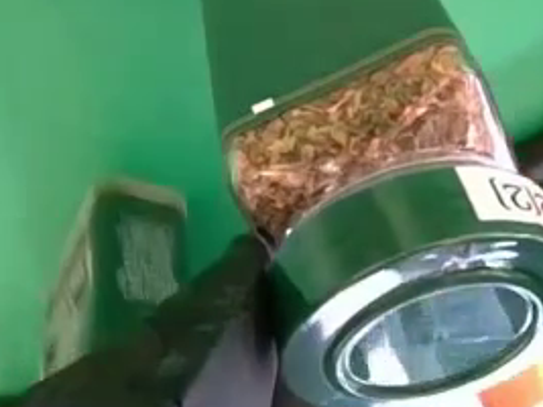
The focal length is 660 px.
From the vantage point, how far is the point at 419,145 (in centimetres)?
9.8

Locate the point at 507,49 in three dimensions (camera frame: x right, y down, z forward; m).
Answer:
(0.089, -0.058, 0.239)

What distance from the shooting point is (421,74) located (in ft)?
0.334

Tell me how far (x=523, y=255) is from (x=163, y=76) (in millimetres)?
162

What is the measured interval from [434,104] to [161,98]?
5.62 inches

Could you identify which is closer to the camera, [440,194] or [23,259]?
[440,194]

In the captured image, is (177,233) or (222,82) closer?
(222,82)

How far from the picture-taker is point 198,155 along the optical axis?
0.241 metres

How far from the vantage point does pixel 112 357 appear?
0.070 m

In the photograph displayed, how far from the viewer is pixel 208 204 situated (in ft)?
0.830

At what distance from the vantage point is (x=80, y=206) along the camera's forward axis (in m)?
0.243

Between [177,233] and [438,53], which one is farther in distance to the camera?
[177,233]

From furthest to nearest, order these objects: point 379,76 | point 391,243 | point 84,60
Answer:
point 84,60
point 379,76
point 391,243

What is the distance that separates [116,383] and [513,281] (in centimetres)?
5.1

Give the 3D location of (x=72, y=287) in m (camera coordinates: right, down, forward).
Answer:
(-0.062, 0.026, 0.218)

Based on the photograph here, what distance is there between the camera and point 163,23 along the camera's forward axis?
0.213 meters

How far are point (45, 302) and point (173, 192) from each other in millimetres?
66

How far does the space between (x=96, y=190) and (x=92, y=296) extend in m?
0.057

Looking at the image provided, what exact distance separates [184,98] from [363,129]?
136mm

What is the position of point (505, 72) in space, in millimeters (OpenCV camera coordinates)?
(90, -51, 244)

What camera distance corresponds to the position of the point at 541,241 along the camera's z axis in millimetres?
82

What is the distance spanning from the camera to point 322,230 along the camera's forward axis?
3.53 inches

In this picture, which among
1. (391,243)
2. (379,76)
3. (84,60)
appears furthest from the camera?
(84,60)
